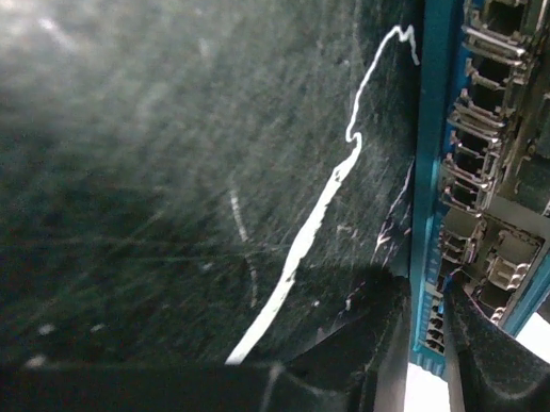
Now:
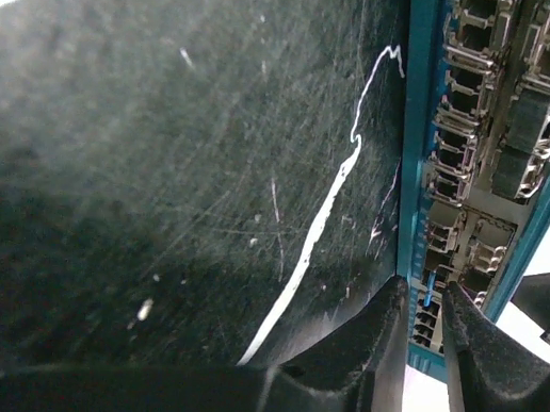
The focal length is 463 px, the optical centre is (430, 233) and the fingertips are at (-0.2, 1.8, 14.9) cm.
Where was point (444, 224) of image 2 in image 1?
[460, 234]
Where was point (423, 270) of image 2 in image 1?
[438, 277]
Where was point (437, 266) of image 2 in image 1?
[453, 272]
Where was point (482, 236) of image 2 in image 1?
[503, 250]
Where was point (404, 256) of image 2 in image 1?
[418, 260]
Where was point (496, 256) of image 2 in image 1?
[517, 273]
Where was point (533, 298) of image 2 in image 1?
out of view
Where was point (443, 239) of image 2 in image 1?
[459, 249]
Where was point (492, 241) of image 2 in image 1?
[515, 255]
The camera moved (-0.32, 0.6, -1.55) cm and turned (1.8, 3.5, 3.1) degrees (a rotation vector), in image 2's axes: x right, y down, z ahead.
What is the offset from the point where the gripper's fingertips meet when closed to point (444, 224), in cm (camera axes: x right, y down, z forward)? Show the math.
Same point in image 1: (460, 234)
Lens distortion: small
With the camera's turn undone = (460, 234) rotated by (-1.8, -3.5, -3.1) degrees = (432, 248)
Shift in y = 248 - 224 = 24 px
Pixels from centre = 248 - 233 = 15 px
Depth = (focal length · move down - pixels from centre · move ahead) / shift = (463 · 0.6 - 15 · (-1.55)) / 24 = (277.8 - (-23.25)) / 24 = 301.05 / 24 = 12.5 cm
Right of the camera = (x - centre x) · depth / focal length = (444 - 430) · 12.5 / 463 = 0.4 cm
Down from the camera = (y - centre y) · depth / focal length = (224 - 233) · 12.5 / 463 = -0.2 cm
From the fingertips = (right, down, depth) - fingertips = (0.4, -0.2, 12.5) - (-0.2, 1.8, 14.9) = (0.6, -2.0, -2.4) cm
Between the fingers? no
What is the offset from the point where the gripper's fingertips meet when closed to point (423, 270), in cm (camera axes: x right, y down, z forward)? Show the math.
Same point in image 1: (438, 277)
Lens distortion: small
With the camera's turn undone = (438, 277) rotated by (-1.8, -3.5, -3.1) degrees = (412, 292)
Shift in y = 292 - 270 = 22 px
Pixels from centre = 292 - 233 = 59 px
Depth = (focal length · move down - pixels from centre · move ahead) / shift = (463 · 0.6 - 59 · (-1.55)) / 22 = (277.8 - (-91.45)) / 22 = 369.25 / 22 = 16.8 cm
Right of the camera = (x - centre x) · depth / focal length = (423 - 430) · 16.8 / 463 = -0.3 cm
Down from the camera = (y - centre y) · depth / focal length = (270 - 233) · 16.8 / 463 = 1.3 cm
From the fingertips = (right, down, depth) - fingertips = (-0.3, 1.3, 16.8) - (-0.2, 1.8, 14.9) = (-0.1, -0.5, 1.9) cm
Between the fingers? no
